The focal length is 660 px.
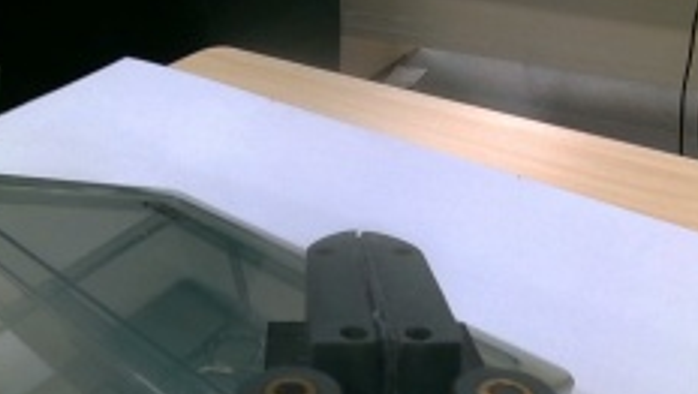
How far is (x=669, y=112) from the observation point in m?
1.56

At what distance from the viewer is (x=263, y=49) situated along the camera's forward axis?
4.063ft

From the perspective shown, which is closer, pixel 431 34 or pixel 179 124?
pixel 179 124

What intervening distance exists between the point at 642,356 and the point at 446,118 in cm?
26.5

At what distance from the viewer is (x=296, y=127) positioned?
17.81 inches

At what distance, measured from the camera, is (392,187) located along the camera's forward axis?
37.9cm

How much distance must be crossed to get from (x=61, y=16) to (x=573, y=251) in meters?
0.84

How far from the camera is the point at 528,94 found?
1.76 m

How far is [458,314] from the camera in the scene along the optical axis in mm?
289

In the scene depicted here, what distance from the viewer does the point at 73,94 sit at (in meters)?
0.55

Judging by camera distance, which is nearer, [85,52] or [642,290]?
[642,290]

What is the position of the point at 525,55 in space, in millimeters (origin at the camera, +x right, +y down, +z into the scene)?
(402, -323, 1569)

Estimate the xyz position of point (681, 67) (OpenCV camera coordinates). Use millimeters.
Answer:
(671, -259, 1395)

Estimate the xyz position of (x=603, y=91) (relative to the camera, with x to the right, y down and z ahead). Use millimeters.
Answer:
(603, -248, 1628)

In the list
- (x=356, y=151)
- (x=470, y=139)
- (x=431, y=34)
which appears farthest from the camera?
(x=431, y=34)

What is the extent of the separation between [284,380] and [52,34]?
969 mm

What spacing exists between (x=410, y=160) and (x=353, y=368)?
32.6 centimetres

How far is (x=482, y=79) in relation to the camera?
182.1 centimetres

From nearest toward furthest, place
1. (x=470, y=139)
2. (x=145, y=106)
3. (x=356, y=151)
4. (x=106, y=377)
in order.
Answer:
(x=106, y=377), (x=356, y=151), (x=470, y=139), (x=145, y=106)

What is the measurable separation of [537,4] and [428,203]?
4.141 ft

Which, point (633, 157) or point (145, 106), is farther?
point (145, 106)

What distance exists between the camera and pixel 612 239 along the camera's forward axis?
1.063ft

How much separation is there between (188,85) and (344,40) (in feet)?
4.72
